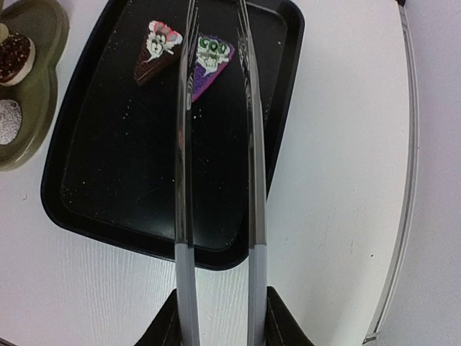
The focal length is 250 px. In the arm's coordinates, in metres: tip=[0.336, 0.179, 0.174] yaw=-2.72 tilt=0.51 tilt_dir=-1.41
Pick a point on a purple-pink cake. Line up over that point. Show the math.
Purple-pink cake: pixel (215, 53)
Going straight down, the gripper lands at: (201, 225)
Gap right in the picture ≈ 0.014 m
Gap up in the picture ≈ 0.177 m
Picture right, in the arm's axes = (cos(yaw), sin(yaw)) = (cos(-2.72), sin(-2.72)) = (-0.912, -0.409)
Picture up, in the arm's axes = (-sin(yaw), cos(yaw)) = (0.409, -0.912)
Move = gap right × picture right + gap up × picture up = 0.014 × (-0.912, -0.409) + 0.177 × (0.409, -0.912) = (0.060, -0.167) m
Target = tip + move = (0.336, 0.179) + (0.060, -0.167) = (0.396, 0.012) m
Length of the move = √(0.060² + (-0.167)²) = 0.177 m
Lined up before the move (within 0.02 m)? 0.177 ≥ 0.02, so no
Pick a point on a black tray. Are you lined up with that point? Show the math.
Black tray: pixel (108, 185)
Going straight down, the gripper lands at: (201, 225)
Gap right in the picture ≈ -0.103 m
Gap up in the picture ≈ 0.045 m
Picture right, in the arm's axes = (cos(yaw), sin(yaw)) = (cos(-2.72), sin(-2.72)) = (-0.912, -0.409)
Picture up, in the arm's axes = (-sin(yaw), cos(yaw)) = (0.409, -0.912)
Move = gap right × picture right + gap up × picture up = -0.103 × (-0.912, -0.409) + 0.045 × (0.409, -0.912) = (0.112, 0.001) m
Target = tip + move = (0.336, 0.179) + (0.112, 0.001) = (0.448, 0.180) m
Length of the move = √(0.112² + 0.001²) = 0.112 m
Lined up (within 0.02 m)? 0.112 ≥ 0.02, so no
